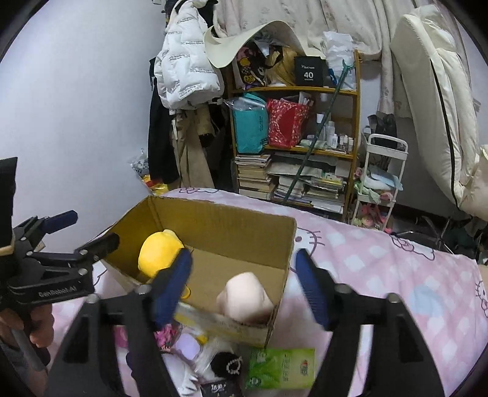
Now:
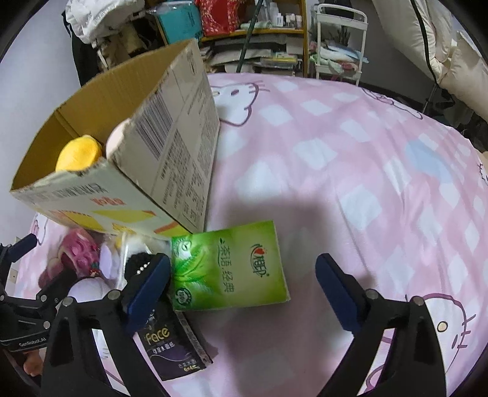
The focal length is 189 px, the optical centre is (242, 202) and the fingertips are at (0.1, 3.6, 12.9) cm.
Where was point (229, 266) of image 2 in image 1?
[287, 369]
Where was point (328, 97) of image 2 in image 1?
[365, 251]
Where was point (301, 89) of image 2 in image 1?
[347, 243]
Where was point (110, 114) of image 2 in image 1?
[201, 231]
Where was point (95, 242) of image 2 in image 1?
[173, 328]
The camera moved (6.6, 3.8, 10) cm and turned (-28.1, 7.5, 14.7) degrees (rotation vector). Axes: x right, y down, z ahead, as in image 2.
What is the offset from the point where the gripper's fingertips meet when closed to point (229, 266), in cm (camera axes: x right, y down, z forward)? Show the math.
In image 1: (287, 369)
Lens distortion: too large to triangulate
Depth ≈ 10.7 cm
Right of the camera ≈ -0.8 cm
Down from the camera ≈ 3.8 cm
From the fingertips = (right, down, depth) − fingertips = (-0.8, 3.8, 10.7) − (0.1, 3.6, 12.9) = (-0.9, 0.2, -2.2) cm
Would the fingertips close on that exact spot? yes
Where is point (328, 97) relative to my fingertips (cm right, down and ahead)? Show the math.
In image 1: (365, 251)
Lens distortion: too large to triangulate
Depth ≈ 22.9 cm
Right of the camera ≈ 12.7 cm
Down from the camera ≈ -15.7 cm
From the fingertips = (right, down, depth) − fingertips = (12.7, -15.7, 22.9) − (0.1, 3.6, 12.9) = (12.6, -19.3, 10.0) cm
Would the fingertips close on that exact spot? no
